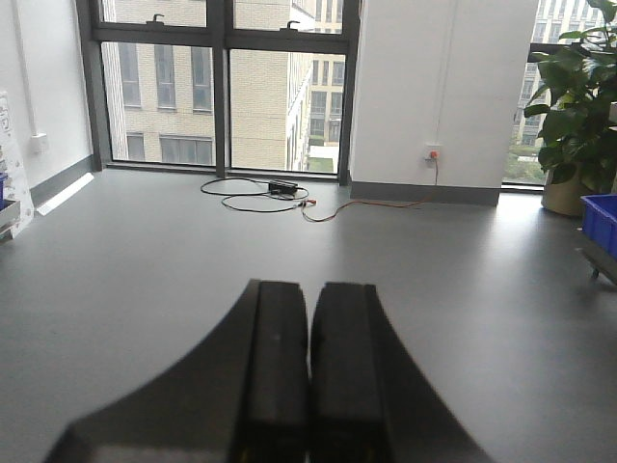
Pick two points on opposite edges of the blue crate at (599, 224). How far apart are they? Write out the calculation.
Physical span ≈ 21.3 cm
Opposite edges: (599, 195), (599, 245)
Apparent span = 245 - 195 = 50 px
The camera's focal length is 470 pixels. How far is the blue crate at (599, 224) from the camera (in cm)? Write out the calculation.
Depth = focal length · physical span / apparent span = 470 · 21.3 / 50 = 200.2 cm
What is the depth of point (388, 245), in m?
2.296
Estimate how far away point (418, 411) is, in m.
0.082
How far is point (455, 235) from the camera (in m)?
2.438
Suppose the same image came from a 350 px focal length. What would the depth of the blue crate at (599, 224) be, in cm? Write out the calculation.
Depth = focal length · physical span / apparent span = 350 · 21.3 / 50 = 149.1 cm
